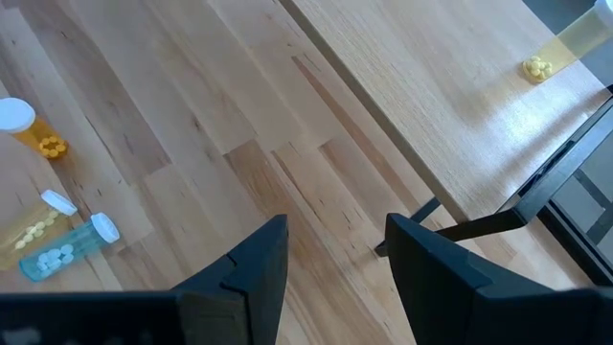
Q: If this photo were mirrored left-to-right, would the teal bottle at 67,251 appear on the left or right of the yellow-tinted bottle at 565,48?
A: right
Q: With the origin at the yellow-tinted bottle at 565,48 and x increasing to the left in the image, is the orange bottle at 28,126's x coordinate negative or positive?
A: positive
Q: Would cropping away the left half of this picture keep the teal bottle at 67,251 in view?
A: no
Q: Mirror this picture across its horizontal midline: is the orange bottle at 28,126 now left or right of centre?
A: left
